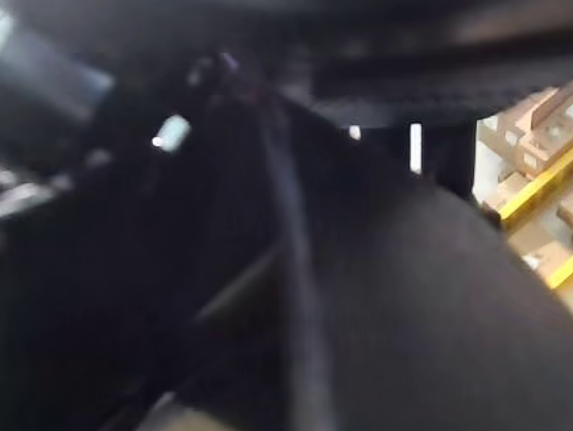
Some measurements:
**Question:** Could you estimate how far point (290, 13) is from the camera in mm? Reply in plain English.
**Answer:** About 52 millimeters.

**Question:** Could you estimate how far point (382, 237) is from the camera in mm? Reply in plain English.
**Answer:** About 59 millimeters.

**Question:** Could you estimate how far point (24, 429) is from the camera in mm? Reply in plain English.
**Answer:** About 57 millimeters.

**Question:** Could you estimate how far point (406, 115) is from the camera in mm? Reply in plain English.
**Answer:** About 76 millimeters.

**Question:** Could you estimate how far point (109, 149) is from the camera in mm? Reply in plain English.
**Answer:** About 57 millimeters.

